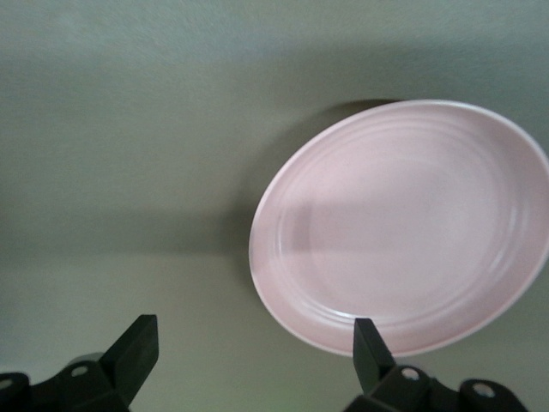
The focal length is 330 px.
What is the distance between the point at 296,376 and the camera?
0.308 meters

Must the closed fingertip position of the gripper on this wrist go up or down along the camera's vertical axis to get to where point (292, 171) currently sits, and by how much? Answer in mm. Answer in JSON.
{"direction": "up", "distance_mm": 86}

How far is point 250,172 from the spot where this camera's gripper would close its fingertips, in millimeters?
103

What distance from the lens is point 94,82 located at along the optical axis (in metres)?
0.194

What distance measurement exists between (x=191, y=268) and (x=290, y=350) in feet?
0.386

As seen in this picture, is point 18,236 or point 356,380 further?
point 356,380

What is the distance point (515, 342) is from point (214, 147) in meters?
0.303

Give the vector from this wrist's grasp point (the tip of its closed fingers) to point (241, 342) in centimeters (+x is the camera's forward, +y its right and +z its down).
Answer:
(12.5, -2.1, 5.3)

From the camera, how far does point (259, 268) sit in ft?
0.754

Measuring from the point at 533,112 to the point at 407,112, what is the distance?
0.268ft

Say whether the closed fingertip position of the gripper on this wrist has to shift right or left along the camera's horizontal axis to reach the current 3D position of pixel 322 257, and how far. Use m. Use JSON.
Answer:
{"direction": "right", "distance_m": 0.043}

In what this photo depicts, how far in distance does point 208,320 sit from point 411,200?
0.611 ft

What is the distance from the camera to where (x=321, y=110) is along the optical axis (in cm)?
20.1

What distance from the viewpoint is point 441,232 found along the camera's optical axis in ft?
0.774

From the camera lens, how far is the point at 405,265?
0.816 ft

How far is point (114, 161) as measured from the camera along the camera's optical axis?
215 millimetres

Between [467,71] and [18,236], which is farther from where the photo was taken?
[18,236]

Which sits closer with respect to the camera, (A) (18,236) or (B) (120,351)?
(B) (120,351)

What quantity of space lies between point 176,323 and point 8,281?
134mm

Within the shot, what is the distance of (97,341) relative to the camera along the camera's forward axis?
288mm

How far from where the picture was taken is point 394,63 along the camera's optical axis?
7.45 inches

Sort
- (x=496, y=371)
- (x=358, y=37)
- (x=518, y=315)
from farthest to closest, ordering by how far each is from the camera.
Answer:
(x=496, y=371)
(x=518, y=315)
(x=358, y=37)

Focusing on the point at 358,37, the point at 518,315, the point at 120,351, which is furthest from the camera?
the point at 518,315

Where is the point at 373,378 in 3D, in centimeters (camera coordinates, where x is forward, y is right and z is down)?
(11.8, 3.4, 6.1)

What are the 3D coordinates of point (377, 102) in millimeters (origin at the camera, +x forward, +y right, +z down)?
(200, 60, -65)

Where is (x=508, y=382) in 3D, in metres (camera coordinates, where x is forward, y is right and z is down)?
(0.311, 0.218, 0.163)

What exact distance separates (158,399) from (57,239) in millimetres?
190
